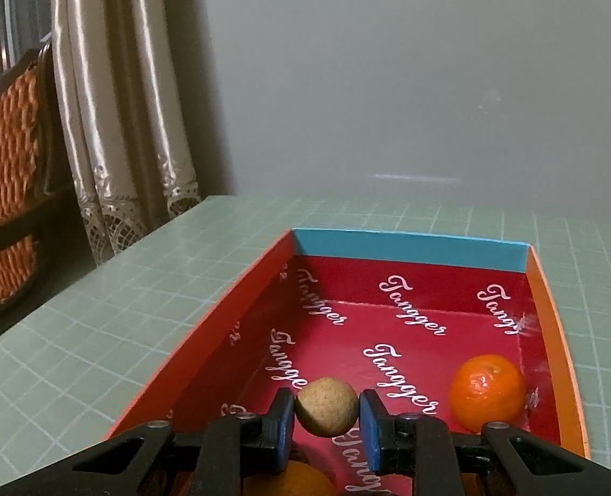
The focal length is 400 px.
> Let me know the depth of pixel (572, 31).
14.1 inches.
> i need the depth for pixel (202, 360)
7.6 inches.
> distance pixel (112, 494) and pixel (202, 360)
5.3 inches.
> How far is pixel (317, 65) from where the picture was taken?
21.5 inches.
> Depth of pixel (112, 494) from the viewer?
2.4 inches.
